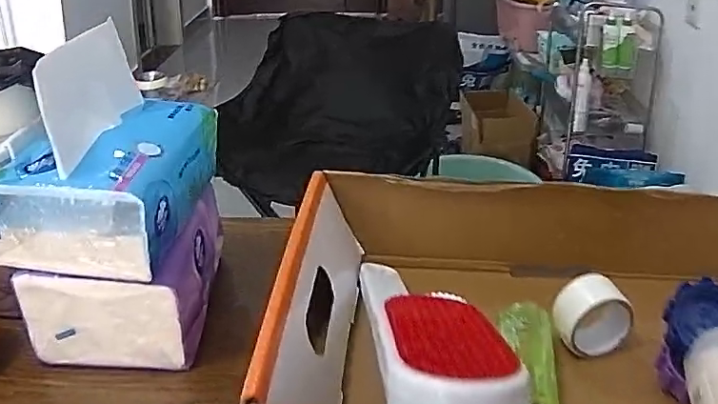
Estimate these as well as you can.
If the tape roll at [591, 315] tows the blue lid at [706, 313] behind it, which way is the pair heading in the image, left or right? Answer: left
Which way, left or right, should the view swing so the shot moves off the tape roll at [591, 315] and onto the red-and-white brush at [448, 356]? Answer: left
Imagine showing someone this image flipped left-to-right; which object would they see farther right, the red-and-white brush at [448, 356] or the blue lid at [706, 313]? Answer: the red-and-white brush
